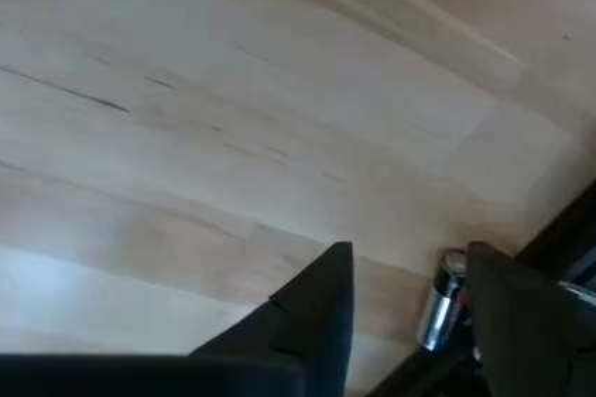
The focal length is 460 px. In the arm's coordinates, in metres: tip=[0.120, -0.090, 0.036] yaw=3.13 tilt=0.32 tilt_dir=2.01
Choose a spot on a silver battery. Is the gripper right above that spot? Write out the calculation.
Silver battery: pixel (441, 311)
Spot straight below the gripper: (376, 157)
Gap right in the picture ≈ 0.027 m
Gap up in the picture ≈ -0.072 m
Picture right, in the arm's axes = (cos(yaw), sin(yaw)) = (cos(3.13), sin(3.13)) = (-1.000, 0.012)
Picture up, in the arm's axes = (-sin(yaw), cos(yaw)) = (-0.012, -1.000)
Move = gap right × picture right + gap up × picture up = 0.027 × (-1.000, 0.012) + (-0.072) × (-0.012, -1.000) = (-0.026, 0.072) m
New position = tip + move = (0.120, -0.090) + (-0.026, 0.072) = (0.094, -0.018) m
Length of the move = √((-0.026)² + 0.072²) = 0.077 m
Lined up (within 0.02 m)? 0.077 ≥ 0.02, so no
